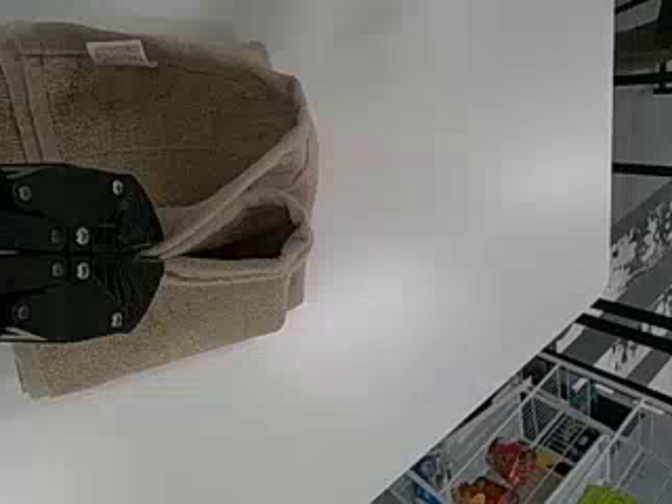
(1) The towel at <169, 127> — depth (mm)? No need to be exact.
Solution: about 274 millimeters
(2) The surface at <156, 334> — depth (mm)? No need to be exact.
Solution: about 279 millimeters
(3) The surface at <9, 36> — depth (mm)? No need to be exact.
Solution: about 220 millimeters
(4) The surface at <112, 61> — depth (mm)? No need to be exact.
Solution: about 245 millimeters
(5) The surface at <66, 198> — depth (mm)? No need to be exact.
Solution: about 145 millimeters
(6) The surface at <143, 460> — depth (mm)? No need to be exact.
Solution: about 335 millimeters
